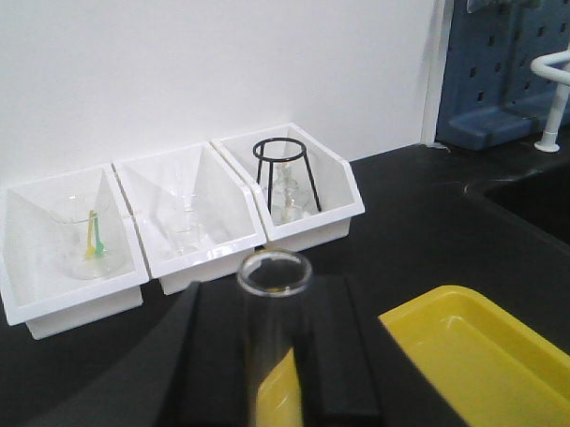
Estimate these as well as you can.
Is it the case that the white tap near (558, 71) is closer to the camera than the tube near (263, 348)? No
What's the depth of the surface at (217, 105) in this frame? About 74.6 centimetres from the camera.
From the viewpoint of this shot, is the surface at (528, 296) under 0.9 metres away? Yes
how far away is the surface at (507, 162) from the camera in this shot That's 90.3 centimetres.
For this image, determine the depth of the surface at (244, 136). It's about 79.0 centimetres away.
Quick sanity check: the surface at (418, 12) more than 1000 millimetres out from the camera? No
